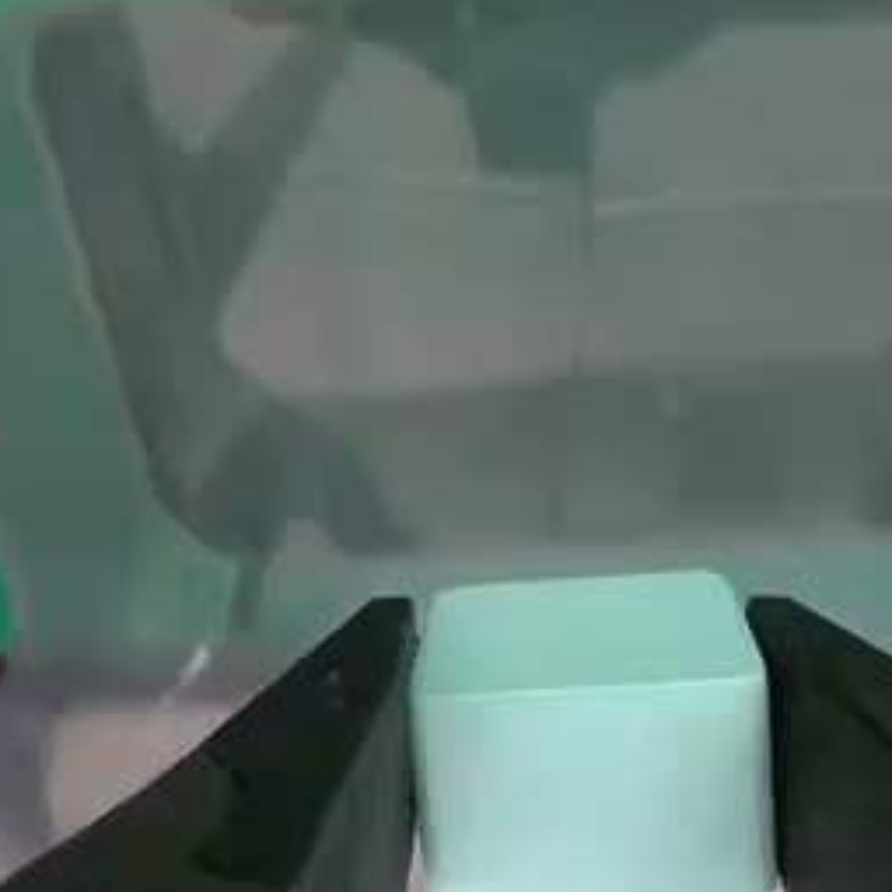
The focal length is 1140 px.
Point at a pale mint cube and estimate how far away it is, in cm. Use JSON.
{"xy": [585, 764], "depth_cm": 8.6}
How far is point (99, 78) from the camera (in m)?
0.175
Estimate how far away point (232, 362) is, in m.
0.206
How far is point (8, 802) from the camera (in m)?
0.170
